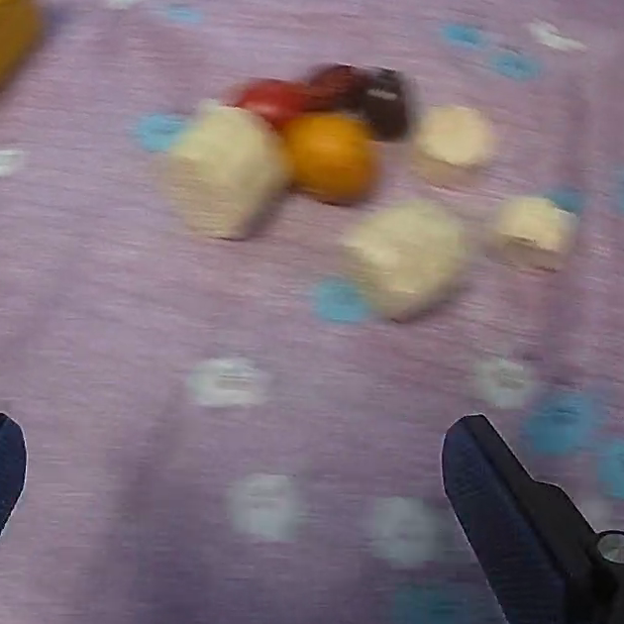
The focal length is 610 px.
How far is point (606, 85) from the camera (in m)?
0.238
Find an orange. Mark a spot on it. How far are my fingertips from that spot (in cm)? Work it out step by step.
Where the fingertips would meet: at (233, 423), depth ≈ 12.9 cm
Orange: at (329, 150), depth ≈ 19.4 cm
Ahead = object depth - fingertip depth = 19.4 - 12.9 = 6.5 cm
Right of the fingertips ≈ 3.2 cm
Down from the fingertips ≈ -7.0 cm
Straight-line distance = √(ahead² + right² + down²) = √(6.5² + 3.2² + (-7.0)²) = 10.1 cm
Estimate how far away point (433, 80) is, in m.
0.246
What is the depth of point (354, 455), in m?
0.161
